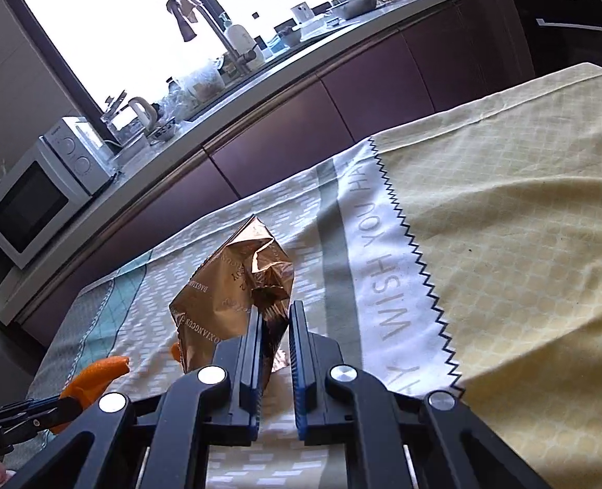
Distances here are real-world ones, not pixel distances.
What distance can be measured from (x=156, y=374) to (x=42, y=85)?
1322 millimetres

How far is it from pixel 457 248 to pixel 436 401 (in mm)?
159

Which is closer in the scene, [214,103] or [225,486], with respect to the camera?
[225,486]

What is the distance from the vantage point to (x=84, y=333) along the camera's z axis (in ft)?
1.321

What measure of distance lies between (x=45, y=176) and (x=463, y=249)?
3.326 feet

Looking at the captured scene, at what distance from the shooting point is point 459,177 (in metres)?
0.255

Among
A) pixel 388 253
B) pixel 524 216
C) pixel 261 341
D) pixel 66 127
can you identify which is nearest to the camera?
pixel 261 341

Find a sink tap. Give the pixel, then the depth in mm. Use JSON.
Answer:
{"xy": [184, 21], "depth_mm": 824}

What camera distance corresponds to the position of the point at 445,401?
7.1 centimetres

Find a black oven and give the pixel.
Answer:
[594,27]

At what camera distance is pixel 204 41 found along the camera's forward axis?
3.869 ft

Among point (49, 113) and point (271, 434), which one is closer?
point (271, 434)

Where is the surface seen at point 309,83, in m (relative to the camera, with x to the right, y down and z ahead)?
(0.028, -0.415, 0.753)

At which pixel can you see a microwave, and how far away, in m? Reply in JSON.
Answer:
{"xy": [37, 193], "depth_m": 0.714}

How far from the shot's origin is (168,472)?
4.8 cm

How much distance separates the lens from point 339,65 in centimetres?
76.6

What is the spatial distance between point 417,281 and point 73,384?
0.269m

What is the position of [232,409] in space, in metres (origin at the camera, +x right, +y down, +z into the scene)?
(-0.017, 0.044, 0.075)

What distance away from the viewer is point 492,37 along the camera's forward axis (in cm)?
97.9

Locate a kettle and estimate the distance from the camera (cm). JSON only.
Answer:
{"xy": [143, 113], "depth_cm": 102.8}

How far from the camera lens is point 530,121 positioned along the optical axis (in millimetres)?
247
